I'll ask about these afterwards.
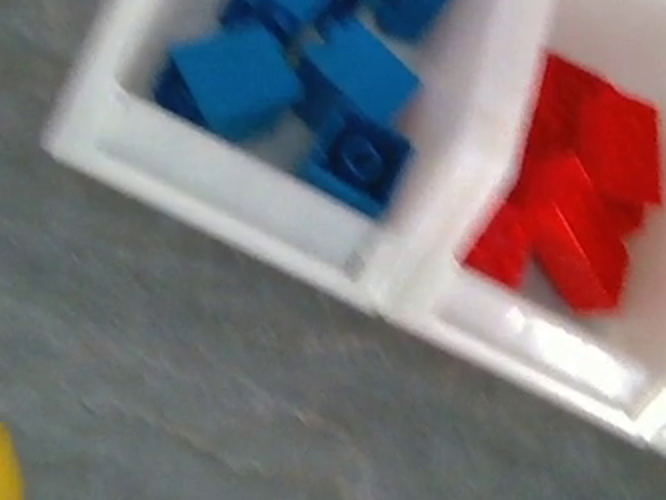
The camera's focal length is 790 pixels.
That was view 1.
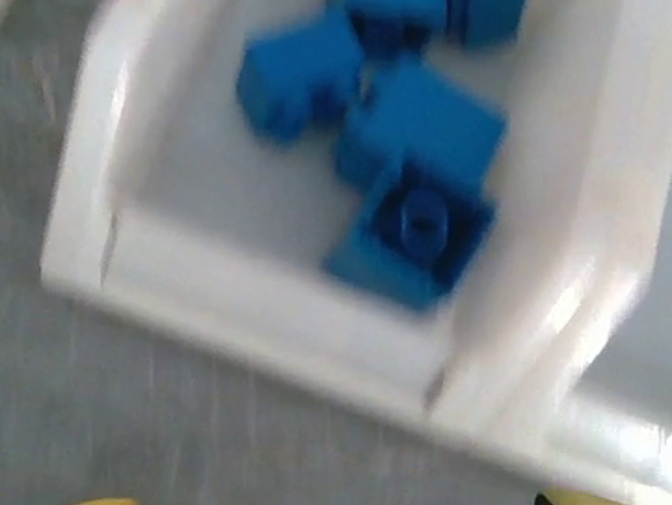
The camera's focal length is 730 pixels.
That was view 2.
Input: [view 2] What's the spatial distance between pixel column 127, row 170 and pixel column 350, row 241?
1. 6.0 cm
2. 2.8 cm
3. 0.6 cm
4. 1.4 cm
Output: 1
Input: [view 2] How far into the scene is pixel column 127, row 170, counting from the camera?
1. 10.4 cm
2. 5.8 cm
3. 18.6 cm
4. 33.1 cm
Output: 3
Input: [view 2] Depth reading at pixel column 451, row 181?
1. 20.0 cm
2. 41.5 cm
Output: 1
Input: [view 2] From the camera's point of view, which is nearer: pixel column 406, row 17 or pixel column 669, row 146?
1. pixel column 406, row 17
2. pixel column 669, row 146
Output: 2
